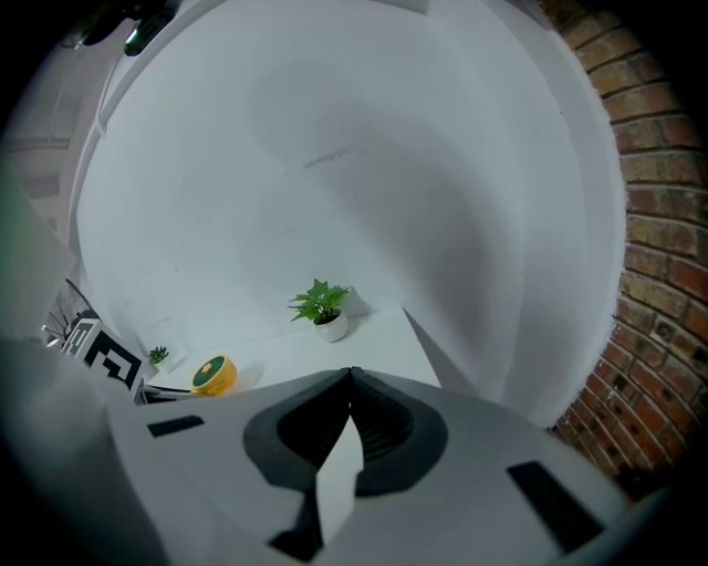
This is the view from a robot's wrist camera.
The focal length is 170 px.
What depth does the camera see the spot at x=507, y=258 at?
=> Looks like 276 millimetres.
Depth of the spot at x=433, y=186 from the viewer?
=> The spot at x=433, y=186 sits about 249 millimetres away.
Not the pixel distance, the real one: how far is the spot at x=363, y=381 from the spot at x=502, y=265?
=> Roughly 375 millimetres.
Tell me how far into the scene the spot at x=363, y=284 sits, measured from the camera.
=> 308 millimetres or so.
How far into the scene is the spot at x=413, y=147, counting from the camera?
=> Looks like 230 millimetres.
Tell me how far into the scene the spot at x=502, y=265 sits, measured from the camera.
=> Around 281 millimetres.
Could you work out the distance between the spot at x=363, y=284 and the spot at x=433, y=186?
=> Somewhere around 217 millimetres.
